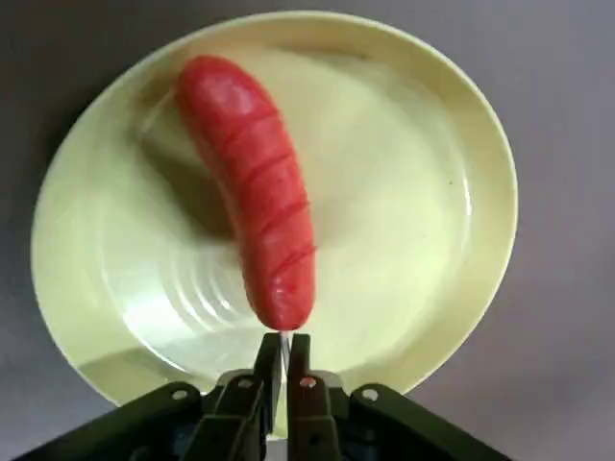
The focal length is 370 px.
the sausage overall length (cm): 8.9
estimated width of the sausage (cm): 2.6
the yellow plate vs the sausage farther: yellow plate
